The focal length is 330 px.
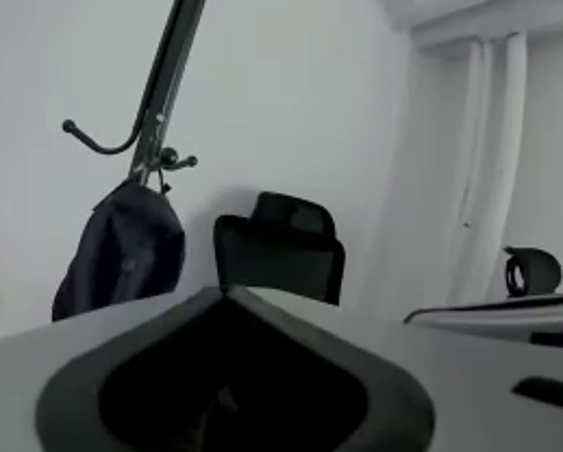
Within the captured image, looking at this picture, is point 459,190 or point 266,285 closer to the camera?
point 266,285

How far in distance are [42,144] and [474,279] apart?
1696 millimetres

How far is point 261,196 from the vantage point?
1143mm

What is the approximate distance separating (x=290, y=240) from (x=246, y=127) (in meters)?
0.45

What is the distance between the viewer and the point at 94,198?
0.98 m

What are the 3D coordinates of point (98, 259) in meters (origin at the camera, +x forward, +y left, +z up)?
(0.348, 0.204, -0.048)

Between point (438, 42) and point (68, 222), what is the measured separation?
74.05 inches

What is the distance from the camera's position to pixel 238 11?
3.437 feet

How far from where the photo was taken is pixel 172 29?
1.351 feet

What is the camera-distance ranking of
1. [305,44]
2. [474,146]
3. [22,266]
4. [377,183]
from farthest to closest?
[377,183], [474,146], [305,44], [22,266]

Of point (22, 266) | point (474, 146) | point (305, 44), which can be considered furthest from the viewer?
point (474, 146)

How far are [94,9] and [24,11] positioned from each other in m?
0.24

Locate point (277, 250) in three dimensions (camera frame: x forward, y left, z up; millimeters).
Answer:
(1207, 15, -90)

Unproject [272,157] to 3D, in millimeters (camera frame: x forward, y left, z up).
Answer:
(1269, 30, 264)

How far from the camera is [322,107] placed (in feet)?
4.40

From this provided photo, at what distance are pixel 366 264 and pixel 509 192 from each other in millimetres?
729

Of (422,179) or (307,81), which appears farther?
(422,179)

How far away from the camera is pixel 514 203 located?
1319 millimetres

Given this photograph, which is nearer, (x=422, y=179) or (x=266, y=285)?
(x=266, y=285)

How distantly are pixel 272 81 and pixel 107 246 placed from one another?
1.04 meters

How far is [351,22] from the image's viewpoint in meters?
1.33

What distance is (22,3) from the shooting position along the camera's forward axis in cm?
67.6

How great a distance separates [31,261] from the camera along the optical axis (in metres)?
0.92
